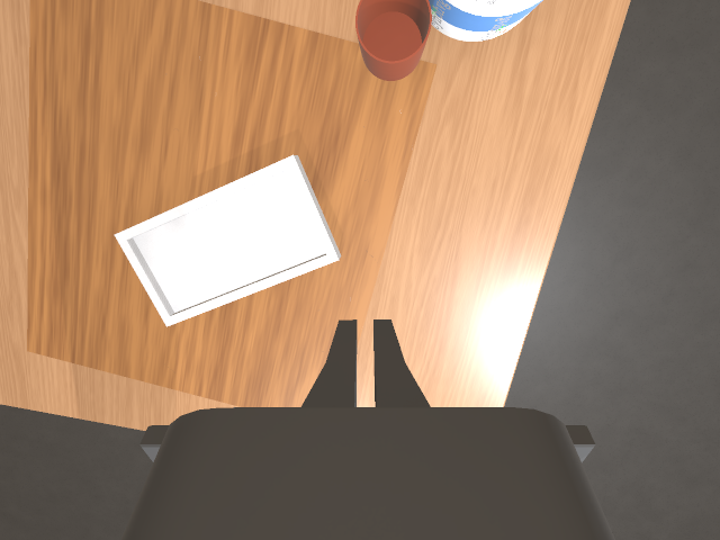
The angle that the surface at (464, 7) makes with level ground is 88°.
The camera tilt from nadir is 16°.
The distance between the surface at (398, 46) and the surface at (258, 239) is 18cm.
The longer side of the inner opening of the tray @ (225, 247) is 15cm.
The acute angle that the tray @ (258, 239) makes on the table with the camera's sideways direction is 22°.
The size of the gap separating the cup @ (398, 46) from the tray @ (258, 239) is 8cm.
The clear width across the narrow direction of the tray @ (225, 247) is 7cm.
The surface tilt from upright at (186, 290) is 90°.
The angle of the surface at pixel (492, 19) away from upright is 2°.
